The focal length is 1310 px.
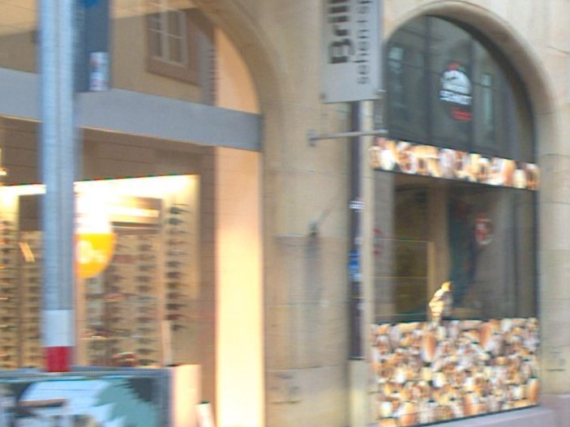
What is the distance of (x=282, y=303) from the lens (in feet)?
29.6

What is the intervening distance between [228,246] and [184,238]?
2.60ft

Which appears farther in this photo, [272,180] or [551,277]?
[551,277]

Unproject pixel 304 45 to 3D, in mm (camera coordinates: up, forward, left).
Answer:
(1102, 9162, -139)

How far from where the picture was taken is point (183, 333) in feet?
33.1

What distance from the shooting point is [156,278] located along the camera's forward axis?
407 inches

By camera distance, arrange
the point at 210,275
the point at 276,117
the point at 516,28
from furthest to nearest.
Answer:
the point at 516,28, the point at 210,275, the point at 276,117

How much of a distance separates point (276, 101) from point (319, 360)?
5.66 feet

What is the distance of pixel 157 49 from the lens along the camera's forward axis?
10.1 meters

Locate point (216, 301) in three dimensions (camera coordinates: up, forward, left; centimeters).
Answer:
(-61, 970, 49)

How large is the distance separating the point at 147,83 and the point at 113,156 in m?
0.63

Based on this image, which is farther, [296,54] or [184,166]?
[184,166]

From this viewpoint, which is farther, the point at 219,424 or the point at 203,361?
the point at 203,361

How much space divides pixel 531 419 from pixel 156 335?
3568 mm

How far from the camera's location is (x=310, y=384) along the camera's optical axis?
9.06m

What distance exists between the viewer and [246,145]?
9.01 meters

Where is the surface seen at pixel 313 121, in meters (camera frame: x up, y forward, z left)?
(0.61, 9.23, -0.20)

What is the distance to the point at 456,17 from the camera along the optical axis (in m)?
11.1

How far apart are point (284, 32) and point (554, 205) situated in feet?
14.2

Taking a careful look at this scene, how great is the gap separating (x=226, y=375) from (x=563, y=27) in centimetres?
503

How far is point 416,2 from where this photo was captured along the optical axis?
33.9 feet

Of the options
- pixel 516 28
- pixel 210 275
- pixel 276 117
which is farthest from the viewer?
pixel 516 28

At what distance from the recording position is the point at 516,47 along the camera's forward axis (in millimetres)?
11759
